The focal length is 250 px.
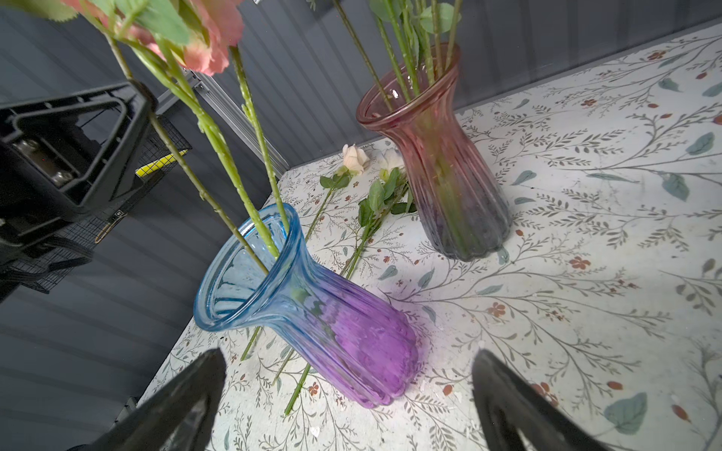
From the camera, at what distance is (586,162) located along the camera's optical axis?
1.023 feet

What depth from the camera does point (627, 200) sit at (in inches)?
10.39

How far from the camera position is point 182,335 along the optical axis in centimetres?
63.8

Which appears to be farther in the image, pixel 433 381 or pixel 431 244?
pixel 431 244

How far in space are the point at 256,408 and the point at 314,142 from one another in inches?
26.46

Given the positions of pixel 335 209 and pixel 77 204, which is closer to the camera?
pixel 77 204

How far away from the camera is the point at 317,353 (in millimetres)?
215

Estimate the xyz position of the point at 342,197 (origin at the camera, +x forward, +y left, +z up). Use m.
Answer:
(0.593, 0.012, 0.049)

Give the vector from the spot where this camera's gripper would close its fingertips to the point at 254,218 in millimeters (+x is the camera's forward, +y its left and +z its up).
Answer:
(78, 63, 51)

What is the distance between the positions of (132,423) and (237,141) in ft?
2.982

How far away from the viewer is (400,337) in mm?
258

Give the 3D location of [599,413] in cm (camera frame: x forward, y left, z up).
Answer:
(19.3, -19.2, -13.8)

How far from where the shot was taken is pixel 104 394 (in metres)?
0.576

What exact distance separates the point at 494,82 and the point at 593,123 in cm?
21.8

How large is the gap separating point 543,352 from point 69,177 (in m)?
0.387

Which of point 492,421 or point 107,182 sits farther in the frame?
point 107,182

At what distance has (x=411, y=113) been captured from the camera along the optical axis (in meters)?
0.199

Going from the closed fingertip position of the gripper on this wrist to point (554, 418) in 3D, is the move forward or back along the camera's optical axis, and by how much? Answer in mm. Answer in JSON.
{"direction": "back", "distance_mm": 30}

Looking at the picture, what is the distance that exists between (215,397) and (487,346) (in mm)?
263

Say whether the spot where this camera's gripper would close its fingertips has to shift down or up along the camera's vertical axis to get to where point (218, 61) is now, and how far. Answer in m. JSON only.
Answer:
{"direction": "up", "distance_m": 0.135}

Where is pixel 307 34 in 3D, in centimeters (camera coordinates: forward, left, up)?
(56.8, 9.1, 38.9)

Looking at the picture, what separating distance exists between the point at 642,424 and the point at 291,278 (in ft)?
0.871

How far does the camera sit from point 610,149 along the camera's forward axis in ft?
0.999

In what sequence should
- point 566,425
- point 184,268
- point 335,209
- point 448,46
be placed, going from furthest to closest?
point 184,268 → point 335,209 → point 448,46 → point 566,425

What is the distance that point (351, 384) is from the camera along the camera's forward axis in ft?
0.787

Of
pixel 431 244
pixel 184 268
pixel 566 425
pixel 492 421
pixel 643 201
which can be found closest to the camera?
pixel 566 425

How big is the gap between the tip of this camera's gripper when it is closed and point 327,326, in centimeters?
12.2
